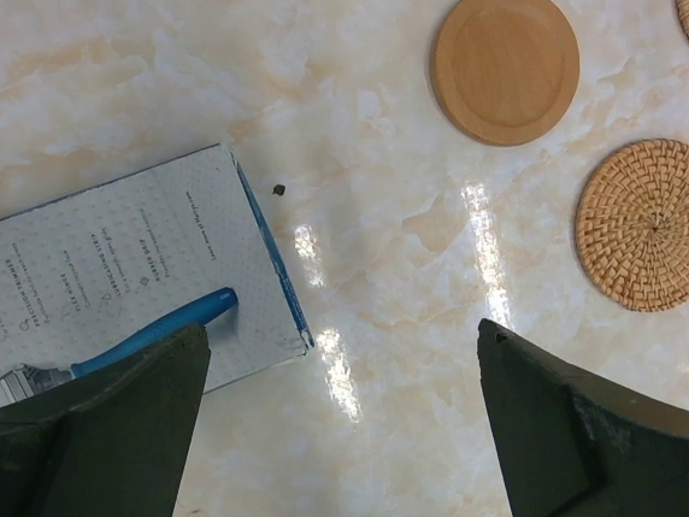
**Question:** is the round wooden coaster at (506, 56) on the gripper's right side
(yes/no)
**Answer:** yes

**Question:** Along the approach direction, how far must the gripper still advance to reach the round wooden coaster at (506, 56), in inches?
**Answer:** 7.5 inches

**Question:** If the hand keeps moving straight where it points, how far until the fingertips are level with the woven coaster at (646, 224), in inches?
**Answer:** 5.2 inches

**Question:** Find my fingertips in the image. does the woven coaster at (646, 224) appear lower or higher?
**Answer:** higher

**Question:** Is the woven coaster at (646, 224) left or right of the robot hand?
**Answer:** right

